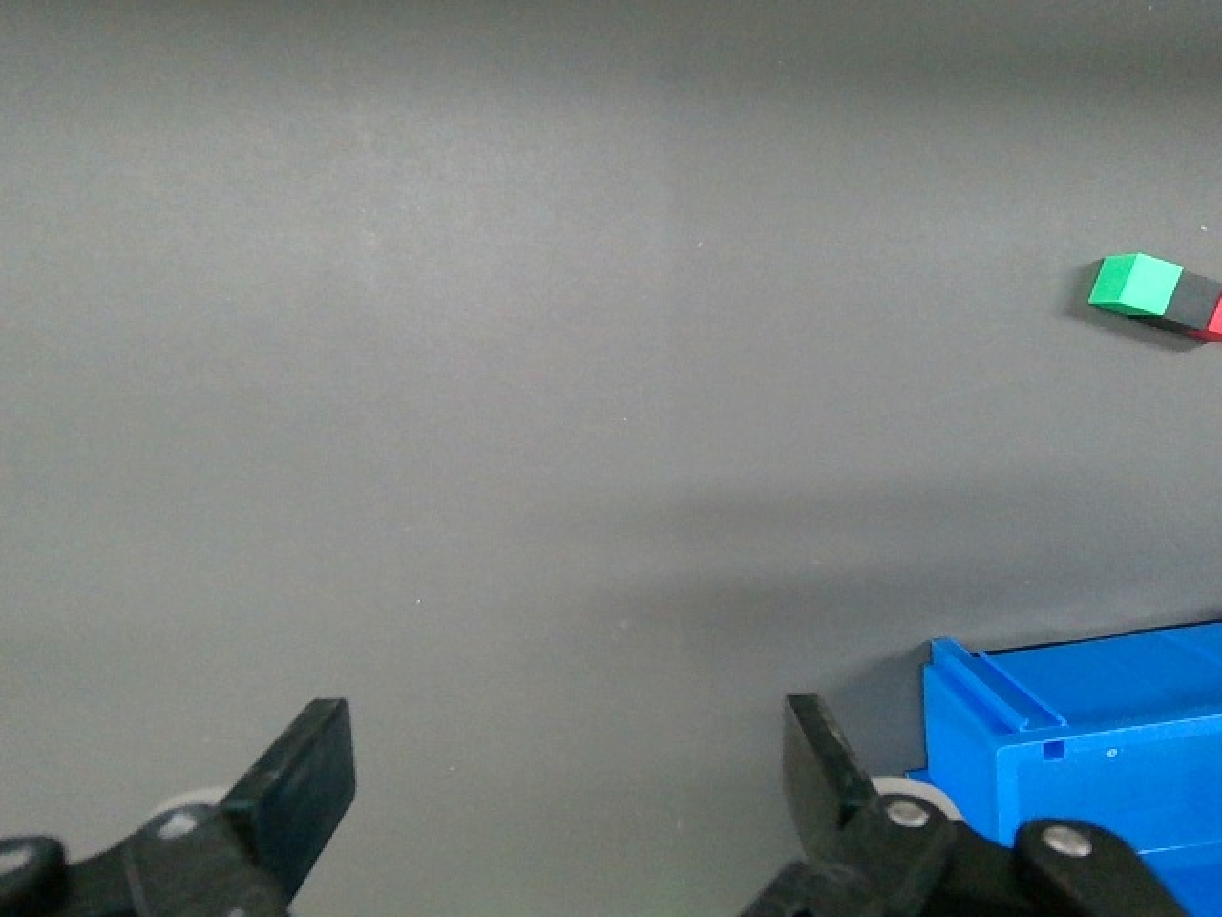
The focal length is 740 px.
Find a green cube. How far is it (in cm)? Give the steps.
Pixel: (1135, 285)
Opposite edges: (1126, 313), (1145, 255)
Span in pixels = sqrt((1145 - 1126)^2 + (313 - 255)^2) = 61 px
Real span: about 4.0 cm
Depth = focal length * real span / span in pixels = 740 * 4.0 / 61 = 48.5 cm
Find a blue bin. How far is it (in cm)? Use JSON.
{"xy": [1093, 730], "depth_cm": 45.0}
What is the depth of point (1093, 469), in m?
0.569
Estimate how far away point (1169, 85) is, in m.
0.517
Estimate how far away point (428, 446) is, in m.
0.548
